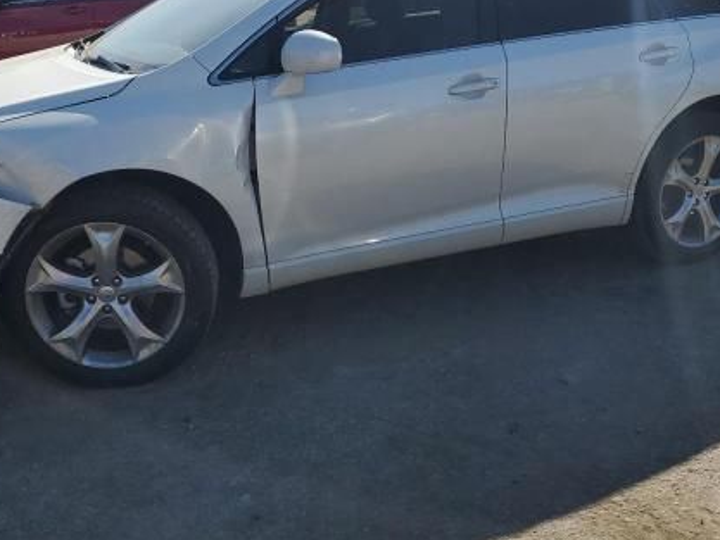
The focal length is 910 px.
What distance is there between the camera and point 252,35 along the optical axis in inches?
143

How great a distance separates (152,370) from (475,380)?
129 cm

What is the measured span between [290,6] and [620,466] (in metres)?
2.19

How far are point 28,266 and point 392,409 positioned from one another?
1464 millimetres

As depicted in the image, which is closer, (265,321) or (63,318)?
(63,318)

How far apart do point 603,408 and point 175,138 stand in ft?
6.29

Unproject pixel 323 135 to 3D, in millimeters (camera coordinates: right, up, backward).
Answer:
(-148, 549, -3667)

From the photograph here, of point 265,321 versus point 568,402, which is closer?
point 568,402

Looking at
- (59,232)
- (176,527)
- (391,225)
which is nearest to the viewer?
(176,527)

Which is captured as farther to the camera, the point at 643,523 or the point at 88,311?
the point at 88,311

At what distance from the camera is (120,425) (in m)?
3.36

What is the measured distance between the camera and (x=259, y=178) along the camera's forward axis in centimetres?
361

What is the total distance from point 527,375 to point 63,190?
1.96 meters

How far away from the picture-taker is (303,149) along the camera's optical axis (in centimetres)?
365

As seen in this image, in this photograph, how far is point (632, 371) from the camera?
375 cm

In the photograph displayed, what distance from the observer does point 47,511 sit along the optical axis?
287cm

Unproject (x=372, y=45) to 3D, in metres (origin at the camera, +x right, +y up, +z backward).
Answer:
(0.05, 0.97, -3.86)

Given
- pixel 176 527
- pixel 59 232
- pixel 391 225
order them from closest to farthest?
pixel 176 527 < pixel 59 232 < pixel 391 225

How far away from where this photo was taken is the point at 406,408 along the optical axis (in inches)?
137

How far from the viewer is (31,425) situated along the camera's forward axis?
3.35m

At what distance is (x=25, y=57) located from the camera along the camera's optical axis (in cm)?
459

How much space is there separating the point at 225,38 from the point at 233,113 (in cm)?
34

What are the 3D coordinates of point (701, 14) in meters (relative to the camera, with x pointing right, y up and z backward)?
(1.73, 1.29, -4.56)
